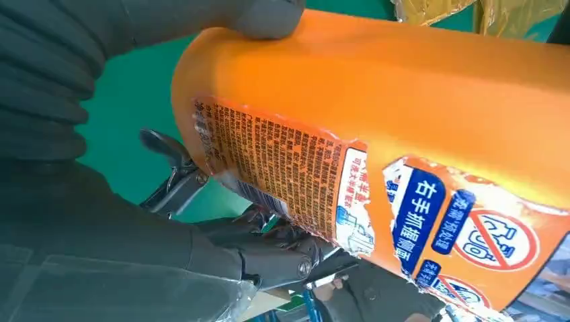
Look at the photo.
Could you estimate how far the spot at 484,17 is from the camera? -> 35 cm
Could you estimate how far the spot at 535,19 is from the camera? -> 37 cm
